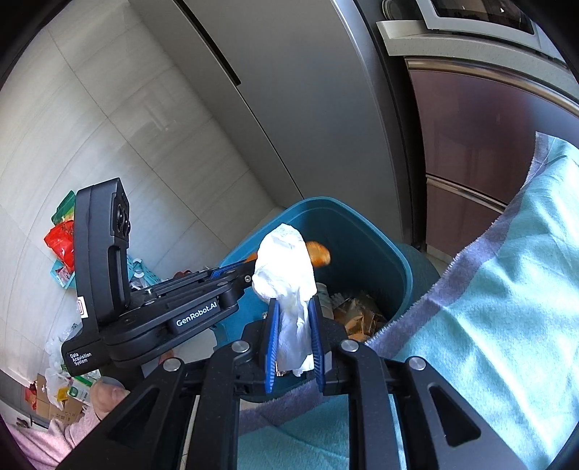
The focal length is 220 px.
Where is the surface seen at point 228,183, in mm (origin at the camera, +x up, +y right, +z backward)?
(379, -357, -1182)

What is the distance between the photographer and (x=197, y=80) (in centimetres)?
72.6

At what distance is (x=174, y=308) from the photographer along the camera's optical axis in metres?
0.097

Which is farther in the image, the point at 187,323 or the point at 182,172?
the point at 182,172

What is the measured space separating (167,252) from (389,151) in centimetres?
115.5

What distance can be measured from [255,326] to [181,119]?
1161mm

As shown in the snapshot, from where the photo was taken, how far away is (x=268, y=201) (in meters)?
1.394

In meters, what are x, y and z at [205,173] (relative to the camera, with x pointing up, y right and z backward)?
(0.411, -0.461, -1.076)

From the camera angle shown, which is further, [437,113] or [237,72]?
[237,72]

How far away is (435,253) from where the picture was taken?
0.685 meters

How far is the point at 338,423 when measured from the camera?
0.083m

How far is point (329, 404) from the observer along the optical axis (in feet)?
0.303

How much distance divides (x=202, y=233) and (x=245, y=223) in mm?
282

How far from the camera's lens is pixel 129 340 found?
0.087 meters

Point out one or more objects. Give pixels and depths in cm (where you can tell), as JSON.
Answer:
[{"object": "crumpled white tissue", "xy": [285, 263], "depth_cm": 13.1}, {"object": "teal cloth", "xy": [488, 289]}]

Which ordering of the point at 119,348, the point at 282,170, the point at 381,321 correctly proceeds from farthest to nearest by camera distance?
the point at 282,170, the point at 381,321, the point at 119,348

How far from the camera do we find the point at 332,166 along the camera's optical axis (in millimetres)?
677

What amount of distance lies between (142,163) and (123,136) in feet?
0.597
